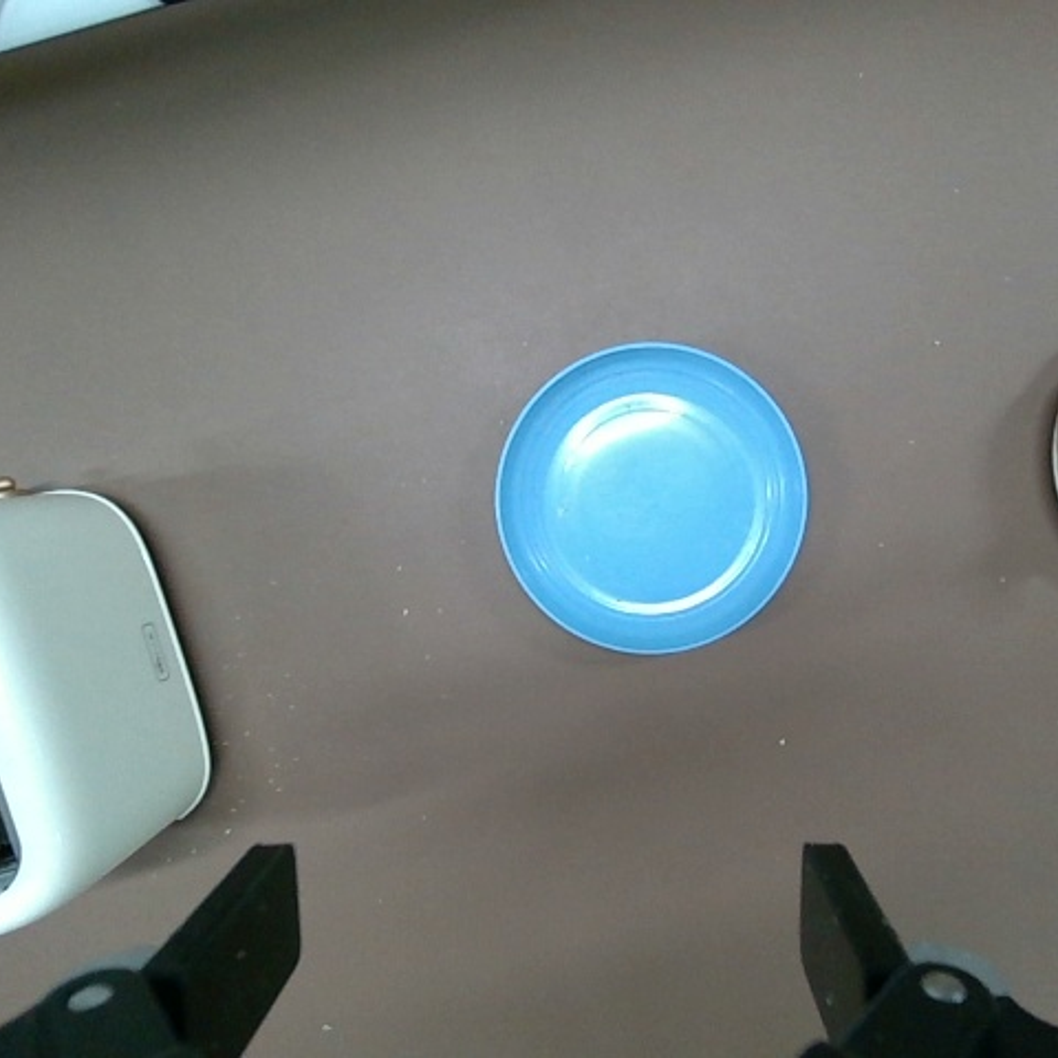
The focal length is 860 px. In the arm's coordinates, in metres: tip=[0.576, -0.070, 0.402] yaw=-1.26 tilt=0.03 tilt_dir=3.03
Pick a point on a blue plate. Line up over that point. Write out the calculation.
Blue plate: at (651, 479)
Going straight down, the gripper lands at: (598, 563)
Gap right in the picture: about 0.035 m
Gap up in the picture: about 0.054 m
Picture right, in the arm's axes = (cos(yaw), sin(yaw)) = (cos(-1.26), sin(-1.26)) = (0.306, -0.952)
Picture up, in the arm's axes = (-sin(yaw), cos(yaw)) = (0.952, 0.306)
Move = gap right * picture right + gap up * picture up = 0.035 * (0.306, -0.952) + 0.054 * (0.952, 0.306) = (0.062, -0.017) m
Goal = tip + move = (0.576, -0.070) + (0.062, -0.017) = (0.638, -0.087) m
Length of the move = sqrt(0.062^2 + (-0.017)^2) = 0.064 m
Already lined up (within 0.02 m)? 0.064 >= 0.02, so no
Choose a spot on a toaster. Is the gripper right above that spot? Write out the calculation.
Toaster: at (49, 717)
Going straight down, the gripper lands at: (598, 563)
Gap right in the picture: about -0.275 m
Gap up in the picture: about -0.052 m
Picture right, in the arm's axes = (cos(yaw), sin(yaw)) = (cos(-1.26), sin(-1.26)) = (0.306, -0.952)
Picture up, in the arm's axes = (-sin(yaw), cos(yaw)) = (0.952, 0.306)
Move = gap right * picture right + gap up * picture up = -0.275 * (0.306, -0.952) + (-0.052) * (0.952, 0.306) = (-0.134, 0.246) m
Goal = tip + move = (0.576, -0.070) + (-0.134, 0.246) = (0.442, 0.176) m
Length of the move = sqrt((-0.134)^2 + 0.246^2) = 0.280 m
Lined up (within 0.02 m)? 0.280 >= 0.02, so no
